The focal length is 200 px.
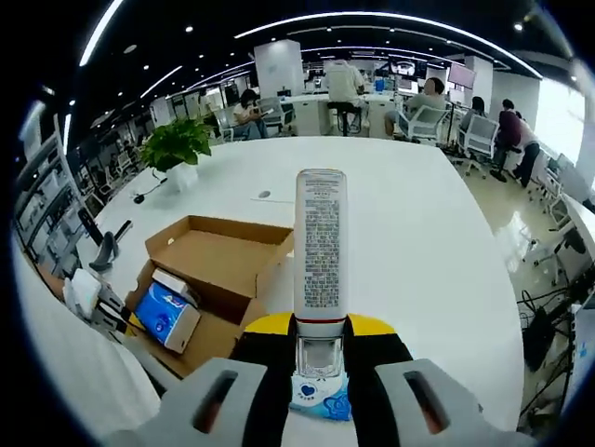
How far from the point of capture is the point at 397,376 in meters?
0.050

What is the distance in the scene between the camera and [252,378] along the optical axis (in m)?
0.051

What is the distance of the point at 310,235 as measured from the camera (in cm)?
9.7
